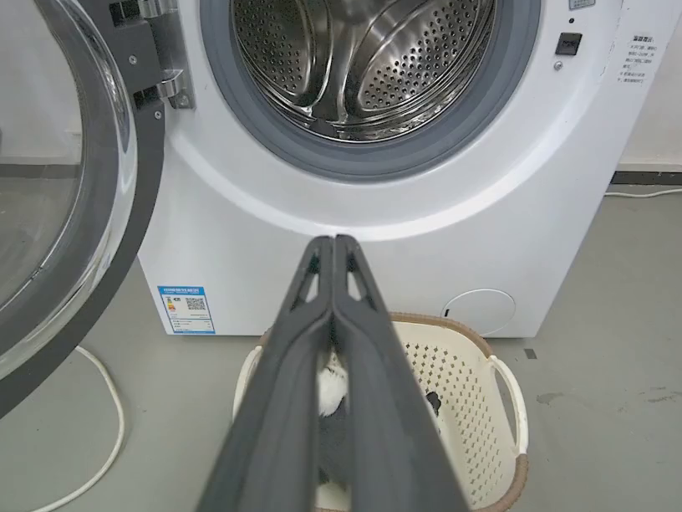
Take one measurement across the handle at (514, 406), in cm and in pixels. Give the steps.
True size ≈ 9.4 cm
Endpoints: (500, 360), (527, 446)
Size in pixels = sqrt((527 - 500)^2 + (446 - 360)^2) = 90 px
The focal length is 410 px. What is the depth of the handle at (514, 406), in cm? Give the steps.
Depth = focal length * true size / size in pixels = 410 * 9.4 / 90 = 42.8 cm
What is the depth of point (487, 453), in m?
0.46
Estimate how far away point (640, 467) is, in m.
0.53
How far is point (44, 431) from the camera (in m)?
0.56
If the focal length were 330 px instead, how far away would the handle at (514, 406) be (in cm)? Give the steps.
Depth = focal length * true size / size in pixels = 330 * 9.4 / 90 = 34.5 cm
